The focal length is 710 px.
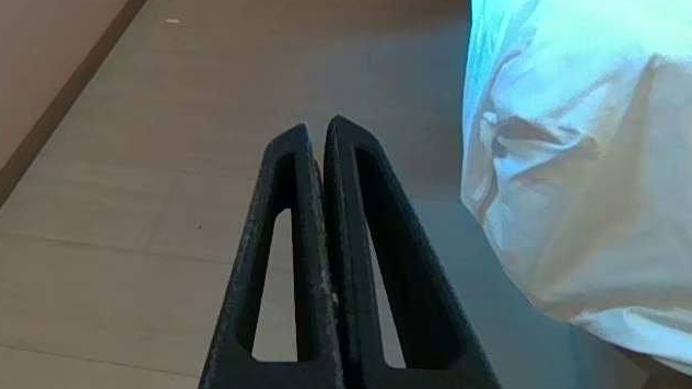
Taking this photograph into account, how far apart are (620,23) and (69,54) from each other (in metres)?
1.098

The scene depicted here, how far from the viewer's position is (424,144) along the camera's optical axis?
1.308 m

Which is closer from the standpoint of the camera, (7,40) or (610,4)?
(610,4)

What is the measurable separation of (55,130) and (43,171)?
0.121 metres

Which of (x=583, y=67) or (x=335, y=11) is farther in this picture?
(x=335, y=11)

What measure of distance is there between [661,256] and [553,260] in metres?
0.076

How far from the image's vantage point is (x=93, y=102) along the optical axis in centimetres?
134.3

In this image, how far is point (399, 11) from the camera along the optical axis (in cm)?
173.4

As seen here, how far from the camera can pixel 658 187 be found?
1.655ft

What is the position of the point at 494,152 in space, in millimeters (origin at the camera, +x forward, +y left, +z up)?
(570, -114, 33)

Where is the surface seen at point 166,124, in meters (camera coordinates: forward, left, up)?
(1.304, 0.336, 0.133)

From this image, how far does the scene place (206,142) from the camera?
4.169ft

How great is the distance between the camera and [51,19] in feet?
4.007

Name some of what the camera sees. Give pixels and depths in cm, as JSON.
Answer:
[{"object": "floor", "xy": [213, 104], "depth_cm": 136.8}]

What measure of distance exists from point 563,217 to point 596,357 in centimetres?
38.0

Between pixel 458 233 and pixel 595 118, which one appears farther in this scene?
pixel 458 233

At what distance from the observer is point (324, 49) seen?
156.7cm

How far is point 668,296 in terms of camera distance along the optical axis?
54.6 centimetres
